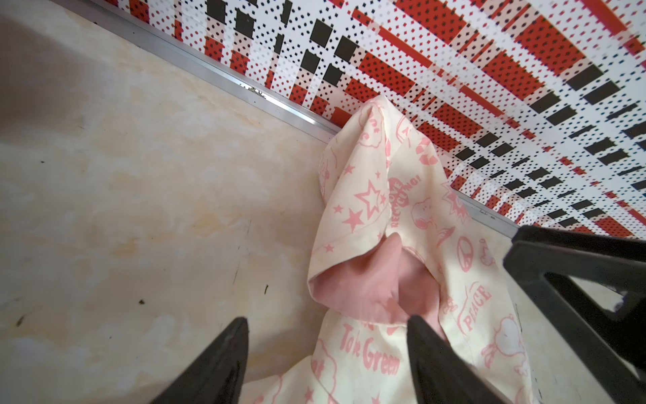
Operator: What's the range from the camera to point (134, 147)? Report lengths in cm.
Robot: Approximately 18.0 cm.
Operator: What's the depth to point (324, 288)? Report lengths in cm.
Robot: Approximately 14.8 cm.
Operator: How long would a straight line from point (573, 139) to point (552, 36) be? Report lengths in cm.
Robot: Approximately 14.8 cm.
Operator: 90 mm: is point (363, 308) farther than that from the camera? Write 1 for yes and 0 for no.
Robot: 1
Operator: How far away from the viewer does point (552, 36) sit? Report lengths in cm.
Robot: Approximately 21.2 cm.
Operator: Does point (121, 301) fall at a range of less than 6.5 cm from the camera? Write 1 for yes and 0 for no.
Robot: 0
